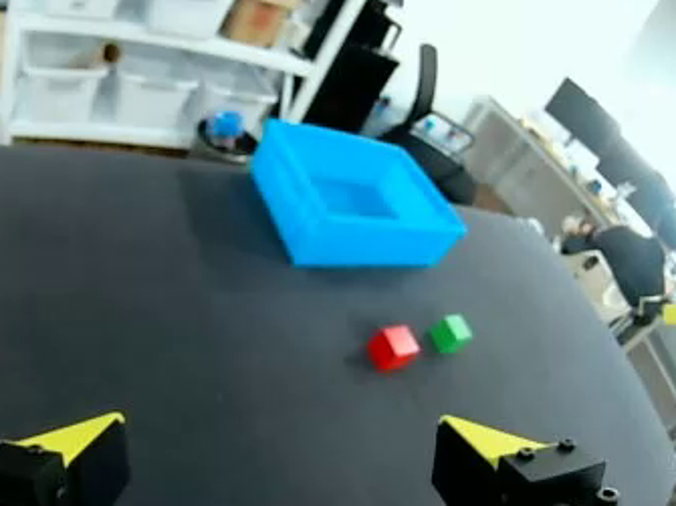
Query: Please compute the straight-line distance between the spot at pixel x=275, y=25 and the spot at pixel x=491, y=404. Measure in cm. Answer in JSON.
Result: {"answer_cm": 139.1}
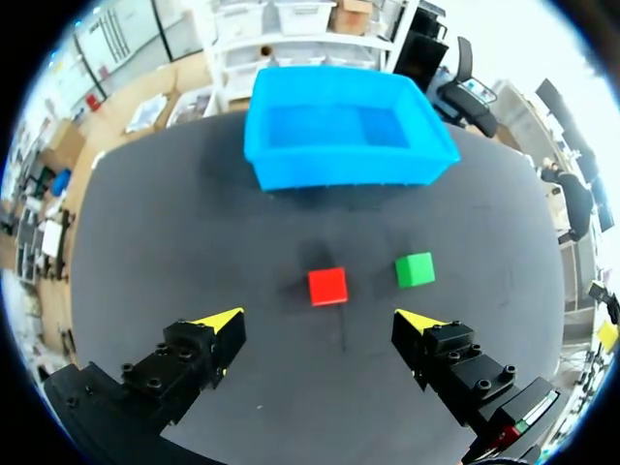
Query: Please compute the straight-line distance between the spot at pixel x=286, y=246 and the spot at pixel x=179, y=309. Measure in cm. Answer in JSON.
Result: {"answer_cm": 13.9}
